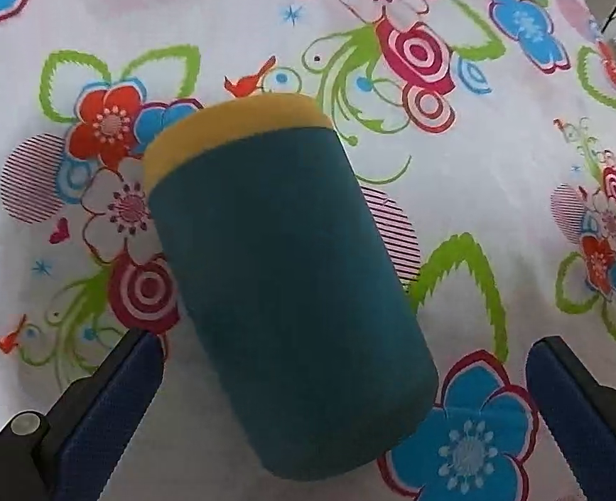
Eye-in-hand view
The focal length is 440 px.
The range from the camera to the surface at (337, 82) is 19.9 centimetres.
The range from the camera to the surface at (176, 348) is 15.0 centimetres.
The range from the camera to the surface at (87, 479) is 7.3 centimetres.
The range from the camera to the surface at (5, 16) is 15.9 centimetres.
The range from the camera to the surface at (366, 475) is 15.5 centimetres.
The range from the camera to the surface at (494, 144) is 21.7 centimetres.
